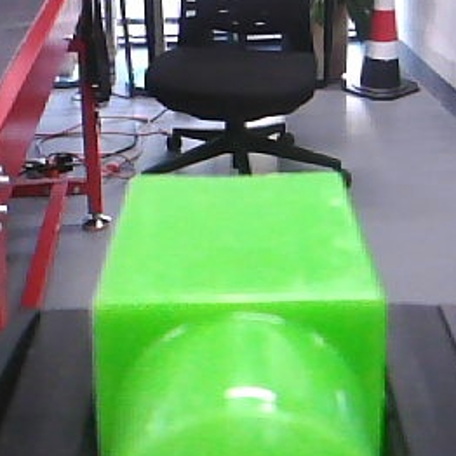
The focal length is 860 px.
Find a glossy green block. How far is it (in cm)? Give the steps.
Location: (241, 308)
Opposite edges: (96, 377), (383, 372)
Size in the image = √((383 - 96)² + (377 - 372)²) = 287 px
Actual size ≈ 3.1 cm
Distance = focal length × actual size / size in the image = 860 × 3.1 / 287 = 9.3 cm
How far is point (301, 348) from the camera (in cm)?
8.8
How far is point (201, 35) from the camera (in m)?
2.81
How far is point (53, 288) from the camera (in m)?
2.13
